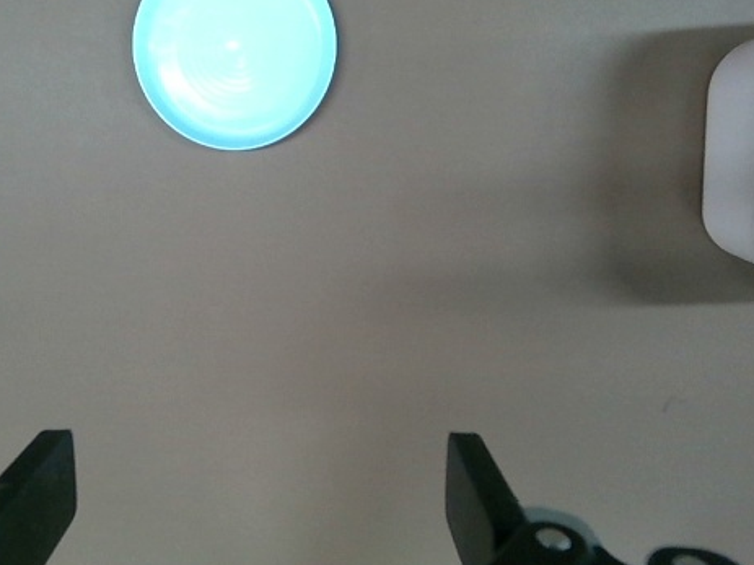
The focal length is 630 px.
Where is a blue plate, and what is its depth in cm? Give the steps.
Pixel: (235, 36)
Opposite edges: (134, 44), (336, 44)
Size in the image = 336 - 134 = 202 px
Physical size ≈ 18.4 cm
Distance from the camera = focal length * physical size / size in the image = 630 * 18.4 / 202 = 57.4 cm
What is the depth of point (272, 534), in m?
0.663
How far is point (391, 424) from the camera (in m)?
0.638
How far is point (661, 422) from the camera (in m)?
0.627
